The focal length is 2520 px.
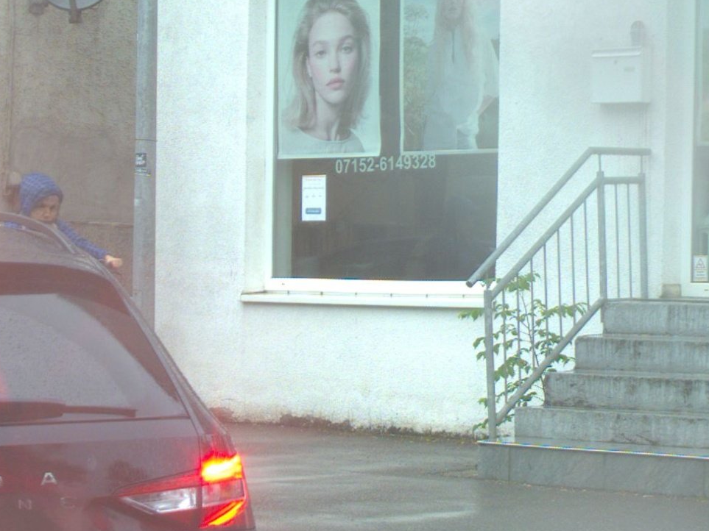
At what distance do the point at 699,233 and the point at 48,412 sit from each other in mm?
9611

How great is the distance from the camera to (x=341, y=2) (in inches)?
656

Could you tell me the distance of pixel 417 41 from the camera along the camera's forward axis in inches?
764

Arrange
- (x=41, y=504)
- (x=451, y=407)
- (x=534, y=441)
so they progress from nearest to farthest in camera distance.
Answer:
1. (x=41, y=504)
2. (x=534, y=441)
3. (x=451, y=407)

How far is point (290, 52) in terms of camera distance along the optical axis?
1697 cm

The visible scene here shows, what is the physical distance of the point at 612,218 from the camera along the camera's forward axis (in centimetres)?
1496

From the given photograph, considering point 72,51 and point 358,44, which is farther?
point 72,51

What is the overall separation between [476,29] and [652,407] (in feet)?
11.3

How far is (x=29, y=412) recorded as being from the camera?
5.53 meters

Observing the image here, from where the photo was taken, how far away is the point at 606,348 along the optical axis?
45.7ft

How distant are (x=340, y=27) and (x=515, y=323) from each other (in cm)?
253

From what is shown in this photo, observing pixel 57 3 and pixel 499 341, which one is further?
pixel 57 3

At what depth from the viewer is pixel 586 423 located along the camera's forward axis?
43.8ft

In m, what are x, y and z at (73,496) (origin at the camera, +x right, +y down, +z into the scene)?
(-0.61, 0.50, 5.50)

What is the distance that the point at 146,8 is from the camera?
69.0 feet

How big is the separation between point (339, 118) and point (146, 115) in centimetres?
458

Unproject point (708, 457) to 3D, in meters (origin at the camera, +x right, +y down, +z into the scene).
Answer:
(1.77, 0.96, 12.60)

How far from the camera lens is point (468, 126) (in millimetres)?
16009

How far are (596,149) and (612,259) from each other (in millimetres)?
666

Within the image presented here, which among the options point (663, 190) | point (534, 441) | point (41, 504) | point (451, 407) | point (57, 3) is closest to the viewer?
point (41, 504)

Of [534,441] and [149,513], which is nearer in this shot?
[149,513]

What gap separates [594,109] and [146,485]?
9.85m

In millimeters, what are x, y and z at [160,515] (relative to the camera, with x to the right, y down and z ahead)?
(-429, 550, 5592)
